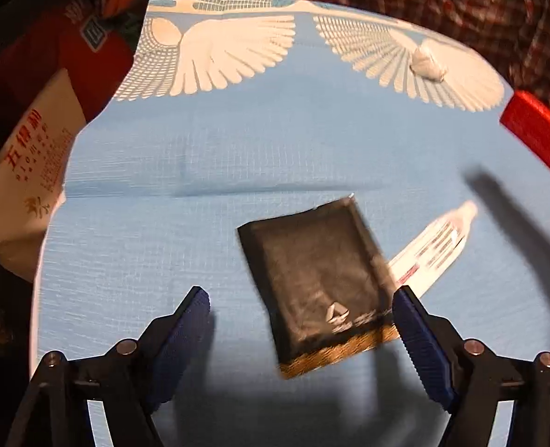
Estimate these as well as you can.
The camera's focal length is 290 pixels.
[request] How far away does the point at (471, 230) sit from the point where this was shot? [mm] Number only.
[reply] 159
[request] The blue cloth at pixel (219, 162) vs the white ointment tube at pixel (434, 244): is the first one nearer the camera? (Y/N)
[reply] N
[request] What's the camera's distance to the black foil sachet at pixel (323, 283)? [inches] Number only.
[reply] 5.6
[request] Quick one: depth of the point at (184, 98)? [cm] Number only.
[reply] 21.5
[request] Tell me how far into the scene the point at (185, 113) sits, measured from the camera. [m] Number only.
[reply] 0.203
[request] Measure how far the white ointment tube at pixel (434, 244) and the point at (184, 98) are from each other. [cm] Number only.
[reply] 21.7
